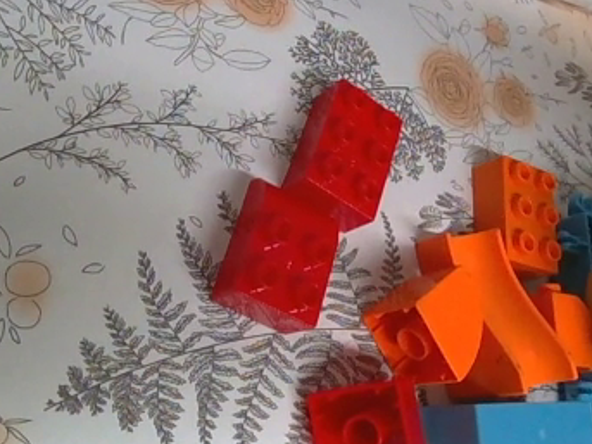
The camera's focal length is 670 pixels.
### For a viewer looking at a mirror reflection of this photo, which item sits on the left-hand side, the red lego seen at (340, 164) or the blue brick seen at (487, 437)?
the blue brick

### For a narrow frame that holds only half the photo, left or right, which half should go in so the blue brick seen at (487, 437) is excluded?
left

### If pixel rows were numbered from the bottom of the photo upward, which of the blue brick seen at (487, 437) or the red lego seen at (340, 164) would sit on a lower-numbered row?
the blue brick

